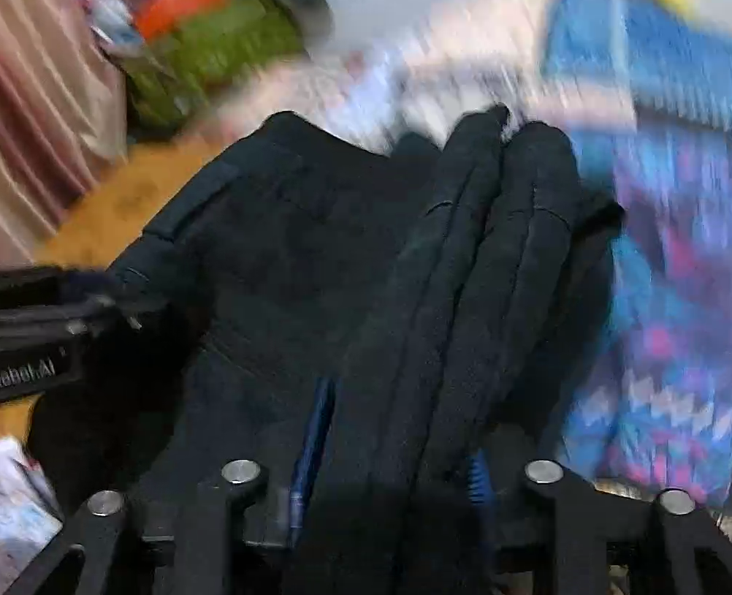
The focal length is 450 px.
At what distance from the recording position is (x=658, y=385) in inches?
6.30

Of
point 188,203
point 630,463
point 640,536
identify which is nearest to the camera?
point 640,536

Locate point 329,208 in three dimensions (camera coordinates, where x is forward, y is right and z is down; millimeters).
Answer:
(202, -17, -40)

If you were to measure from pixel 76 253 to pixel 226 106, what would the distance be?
39.5 cm

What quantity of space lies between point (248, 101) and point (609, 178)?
667 millimetres

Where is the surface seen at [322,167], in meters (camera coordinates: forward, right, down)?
(0.214, -0.022, -0.063)

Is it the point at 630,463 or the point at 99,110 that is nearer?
the point at 630,463

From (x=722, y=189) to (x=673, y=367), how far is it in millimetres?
148

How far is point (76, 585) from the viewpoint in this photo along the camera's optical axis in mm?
50

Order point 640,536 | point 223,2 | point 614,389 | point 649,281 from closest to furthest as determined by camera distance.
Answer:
point 640,536 → point 614,389 → point 649,281 → point 223,2

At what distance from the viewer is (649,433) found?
13.9cm

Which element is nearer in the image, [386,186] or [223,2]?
[386,186]

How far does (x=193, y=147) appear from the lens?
622 mm

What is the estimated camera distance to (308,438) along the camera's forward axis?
9.1 centimetres

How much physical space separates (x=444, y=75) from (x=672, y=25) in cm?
23.6

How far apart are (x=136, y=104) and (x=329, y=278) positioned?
1.512m

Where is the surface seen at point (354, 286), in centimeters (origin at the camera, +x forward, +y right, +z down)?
(17.6, -0.4, -0.4)

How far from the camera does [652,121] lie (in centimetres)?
25.4

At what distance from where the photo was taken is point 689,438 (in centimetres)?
13.0

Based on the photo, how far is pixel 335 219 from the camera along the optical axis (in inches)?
7.80

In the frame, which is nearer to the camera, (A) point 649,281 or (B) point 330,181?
(B) point 330,181

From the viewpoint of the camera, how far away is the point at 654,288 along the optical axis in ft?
0.756

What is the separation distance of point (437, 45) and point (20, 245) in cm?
139.4
